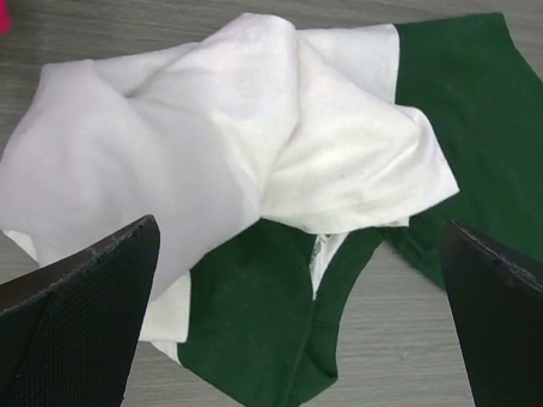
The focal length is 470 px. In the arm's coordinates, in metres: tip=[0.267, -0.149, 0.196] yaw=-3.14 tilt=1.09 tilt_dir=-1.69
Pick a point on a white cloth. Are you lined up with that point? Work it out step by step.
White cloth: pixel (267, 119)
Where the gripper would land if it went straight down: (245, 253)
Error right in the image ≈ 0.005 m
Error up in the image ≈ 0.076 m
Image right, in the arm's axes = (cos(yaw), sin(yaw)) = (cos(-3.14), sin(-3.14)) = (-1.000, -0.002)
Image up, in the arm's axes = (-sin(yaw), cos(yaw)) = (0.002, -1.000)
Move = error right × image right + error up × image up = 0.005 × (-1.000, -0.002) + 0.076 × (0.002, -1.000) = (-0.005, -0.076) m
Goal = tip + move = (0.267, -0.149) + (-0.005, -0.076) = (0.262, -0.225) m
Distance to move = √((-0.005)² + (-0.076)²) = 0.076 m
Lined up (within 0.02 m)? 0.076 ≥ 0.02, so no
